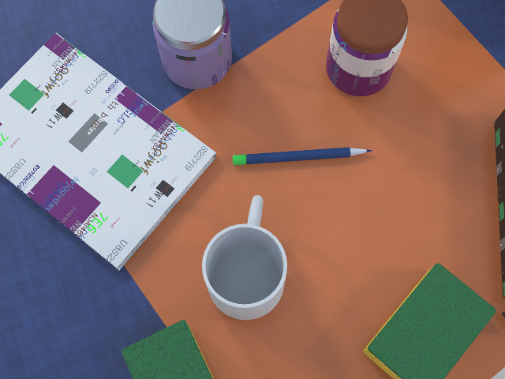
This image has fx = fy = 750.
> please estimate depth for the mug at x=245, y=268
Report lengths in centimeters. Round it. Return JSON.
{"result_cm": 72}
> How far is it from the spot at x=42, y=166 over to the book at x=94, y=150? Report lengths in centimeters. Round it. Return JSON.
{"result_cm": 5}
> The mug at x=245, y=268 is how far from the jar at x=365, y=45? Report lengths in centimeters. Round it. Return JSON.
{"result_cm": 24}
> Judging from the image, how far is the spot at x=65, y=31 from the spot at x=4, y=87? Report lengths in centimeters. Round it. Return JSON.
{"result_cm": 9}
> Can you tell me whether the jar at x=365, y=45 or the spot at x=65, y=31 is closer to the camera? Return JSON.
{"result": "jar at x=365, y=45"}
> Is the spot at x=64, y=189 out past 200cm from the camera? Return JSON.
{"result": false}
